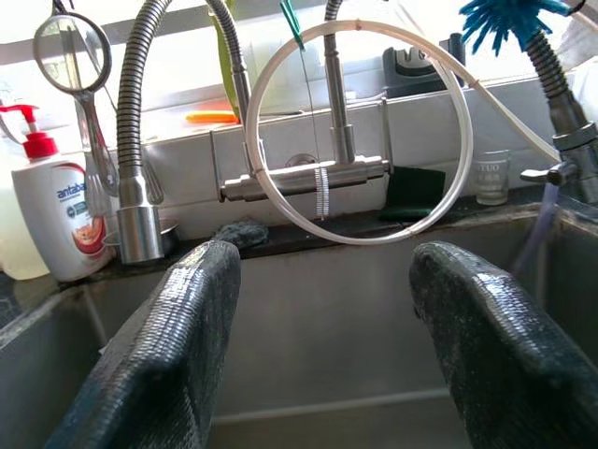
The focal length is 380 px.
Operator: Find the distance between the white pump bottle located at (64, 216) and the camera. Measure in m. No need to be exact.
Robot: 0.40 m from the camera.
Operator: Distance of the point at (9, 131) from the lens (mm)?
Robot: Somewhere near 413 mm.
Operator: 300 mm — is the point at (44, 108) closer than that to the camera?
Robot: No.
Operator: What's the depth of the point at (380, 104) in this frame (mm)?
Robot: Maybe 406 mm.
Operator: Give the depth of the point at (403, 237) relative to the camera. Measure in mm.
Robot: It's 392 mm away.
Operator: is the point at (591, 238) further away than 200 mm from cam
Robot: Yes.
